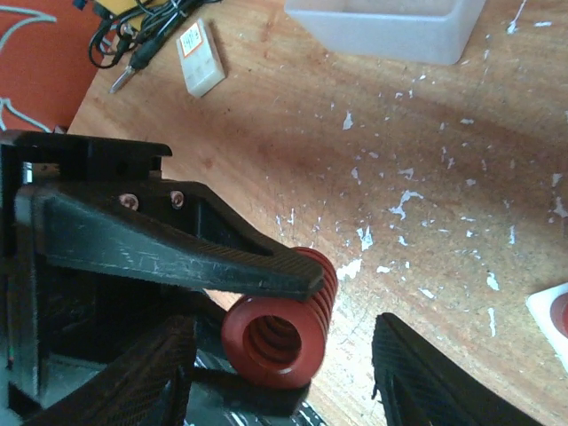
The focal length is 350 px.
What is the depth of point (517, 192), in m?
0.243
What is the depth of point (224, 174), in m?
0.393
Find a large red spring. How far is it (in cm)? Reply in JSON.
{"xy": [272, 337], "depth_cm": 10.2}
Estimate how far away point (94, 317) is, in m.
0.118
